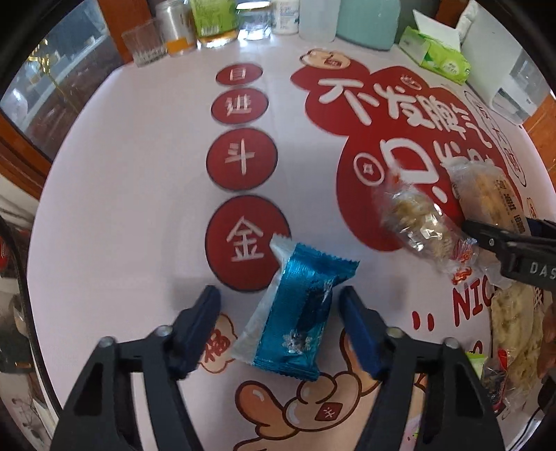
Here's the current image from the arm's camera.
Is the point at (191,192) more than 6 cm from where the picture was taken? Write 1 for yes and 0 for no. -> 1
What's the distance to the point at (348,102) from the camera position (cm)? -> 17.4 cm
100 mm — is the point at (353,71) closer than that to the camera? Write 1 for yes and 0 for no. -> 0
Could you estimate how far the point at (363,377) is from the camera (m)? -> 0.105 m
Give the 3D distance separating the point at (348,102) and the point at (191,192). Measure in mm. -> 169 mm
